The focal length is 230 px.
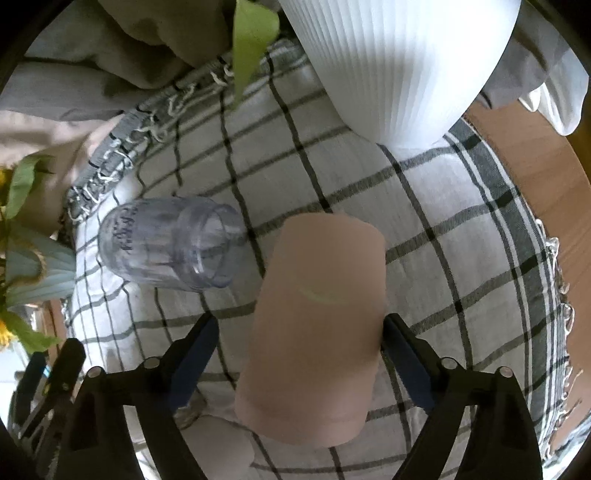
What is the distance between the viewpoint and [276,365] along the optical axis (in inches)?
3.37

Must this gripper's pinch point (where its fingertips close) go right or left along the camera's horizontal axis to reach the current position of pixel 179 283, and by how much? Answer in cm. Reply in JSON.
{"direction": "left", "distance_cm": 7.7}

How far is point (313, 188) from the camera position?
165 mm

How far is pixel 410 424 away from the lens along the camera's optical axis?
11.8 cm

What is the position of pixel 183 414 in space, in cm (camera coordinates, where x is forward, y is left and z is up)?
(15.8, 11.1, -15.5)

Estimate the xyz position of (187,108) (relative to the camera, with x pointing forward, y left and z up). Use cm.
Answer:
(20.7, 13.2, 17.3)

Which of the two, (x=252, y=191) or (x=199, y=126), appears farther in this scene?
(x=199, y=126)

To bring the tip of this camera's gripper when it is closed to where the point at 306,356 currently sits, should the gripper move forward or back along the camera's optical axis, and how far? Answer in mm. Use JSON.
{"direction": "back", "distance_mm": 45}

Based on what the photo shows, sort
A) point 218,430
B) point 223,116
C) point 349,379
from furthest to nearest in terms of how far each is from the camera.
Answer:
point 223,116 → point 218,430 → point 349,379

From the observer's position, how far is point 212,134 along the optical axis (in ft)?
0.662

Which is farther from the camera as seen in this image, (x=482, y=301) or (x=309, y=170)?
(x=309, y=170)

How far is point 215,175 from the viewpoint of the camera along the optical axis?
191 millimetres

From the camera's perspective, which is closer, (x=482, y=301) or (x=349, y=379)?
(x=349, y=379)

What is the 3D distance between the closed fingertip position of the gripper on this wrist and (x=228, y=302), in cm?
6.9

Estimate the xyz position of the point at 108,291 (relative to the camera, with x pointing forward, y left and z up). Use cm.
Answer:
(21.7, 24.9, -4.9)

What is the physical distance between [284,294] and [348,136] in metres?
0.139

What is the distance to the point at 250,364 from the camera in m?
0.093

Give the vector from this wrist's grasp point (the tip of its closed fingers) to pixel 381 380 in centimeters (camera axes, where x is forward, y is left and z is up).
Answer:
(0.2, -5.6, -5.1)

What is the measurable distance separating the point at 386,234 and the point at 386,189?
3.3 cm

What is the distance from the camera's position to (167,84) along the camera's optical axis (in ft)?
0.601

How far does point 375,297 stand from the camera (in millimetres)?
97

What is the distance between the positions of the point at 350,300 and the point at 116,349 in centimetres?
29.5

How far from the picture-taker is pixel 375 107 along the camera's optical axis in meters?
0.114

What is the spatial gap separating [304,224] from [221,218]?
63 millimetres

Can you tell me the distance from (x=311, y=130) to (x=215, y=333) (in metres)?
0.169

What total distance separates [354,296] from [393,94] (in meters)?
0.110

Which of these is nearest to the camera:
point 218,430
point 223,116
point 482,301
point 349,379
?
point 349,379
